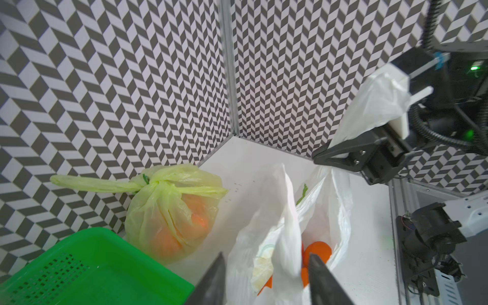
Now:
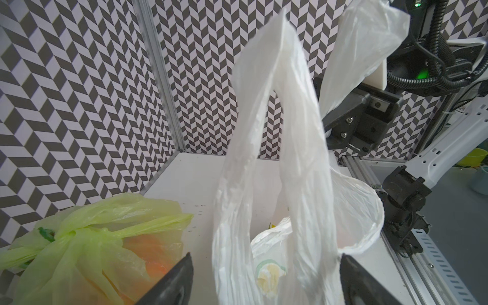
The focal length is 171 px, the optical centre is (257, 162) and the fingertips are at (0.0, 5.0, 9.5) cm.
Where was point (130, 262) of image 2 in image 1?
[183, 210]
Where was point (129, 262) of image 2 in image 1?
[182, 209]
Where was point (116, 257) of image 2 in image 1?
[176, 204]
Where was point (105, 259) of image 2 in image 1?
[171, 203]
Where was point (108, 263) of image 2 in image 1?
[172, 206]
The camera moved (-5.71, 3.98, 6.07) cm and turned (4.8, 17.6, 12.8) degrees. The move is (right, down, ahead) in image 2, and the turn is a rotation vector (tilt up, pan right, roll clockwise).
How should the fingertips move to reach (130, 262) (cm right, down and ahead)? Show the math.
Match in image 1: (183, 210)
Lens distortion: small
With the camera's turn undone = (183, 210) rotated by (-4.8, -17.6, -12.8) degrees = (123, 264)
Shift in x = 123 - 130 = -7 px, too small to triangulate
Depth ≈ 24.7 cm
Right of the camera ≈ -18.6 cm
Down from the camera ≈ 13.6 cm
Offset = (right, down, depth) - fingertips = (-18.6, 13.6, 24.7) - (0.0, 5.0, 9.5) = (-18.6, 8.6, 15.2) cm
Would closing now pinch that exact spot? no
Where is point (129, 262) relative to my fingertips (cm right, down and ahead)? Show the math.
Match in image 1: (182, 209)
Lens distortion: small
With the camera's turn undone = (182, 209) rotated by (-4.8, -17.6, -12.8) degrees = (122, 263)
Shift in x = 122 - 129 = -7 px, too small to triangulate
Depth ≈ 24.6 cm
Right of the camera ≈ -18.6 cm
Down from the camera ≈ 13.5 cm
Offset = (right, down, depth) - fingertips = (-18.6, 13.5, 24.6) - (0.0, 5.0, 9.5) = (-18.6, 8.5, 15.1) cm
Would closing now pinch that exact spot? no
